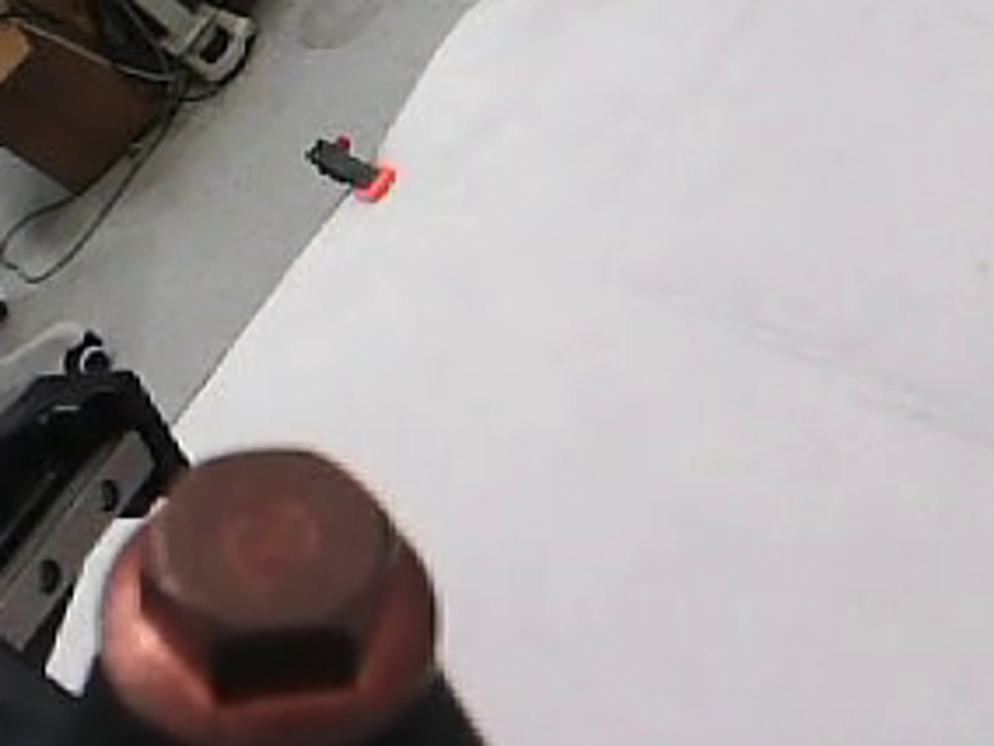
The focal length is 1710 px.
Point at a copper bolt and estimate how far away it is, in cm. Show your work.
Pixel: (271, 611)
Opposite edges: (158, 508), (380, 731)
Span in pixels = √((380 - 158)² + (731 - 508)²) = 315 px
Real span ≈ 1.9 cm
Depth = focal length · real span / span in pixels = 1710 · 1.9 / 315 = 10.3 cm
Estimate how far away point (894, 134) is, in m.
0.56
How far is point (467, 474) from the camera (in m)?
0.61
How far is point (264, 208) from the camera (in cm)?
241.6
